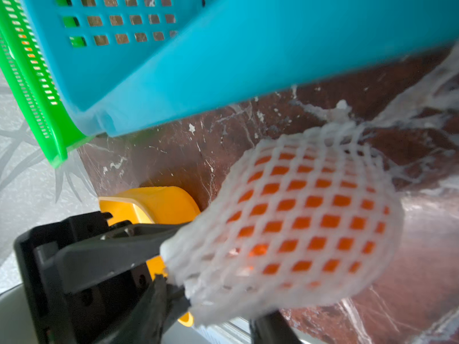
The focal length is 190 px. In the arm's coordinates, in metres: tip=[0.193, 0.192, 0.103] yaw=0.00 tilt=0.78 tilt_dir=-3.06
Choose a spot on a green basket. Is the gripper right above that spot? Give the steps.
Green basket: pixel (5, 24)
Spot straight below the gripper: (289, 196)
Gap right in the image ~ -0.313 m
Gap up in the image ~ 0.119 m
Image right, in the arm's axes = (cos(yaw), sin(yaw)) = (cos(0.00), sin(0.00)) = (1.000, 0.000)
Image up, in the arm's axes = (-sin(yaw), cos(yaw)) = (0.000, 1.000)
Move = gap right * image right + gap up * image up = -0.313 * (1.000, 0.000) + 0.119 * (0.000, 1.000) = (-0.313, 0.119) m
New position = tip + move = (0.193, 0.192) + (-0.313, 0.119) = (-0.120, 0.311) m
Length of the move = sqrt((-0.313)**2 + 0.119**2) = 0.335 m
Lined up (within 0.02 m)? 0.335 >= 0.02, so no
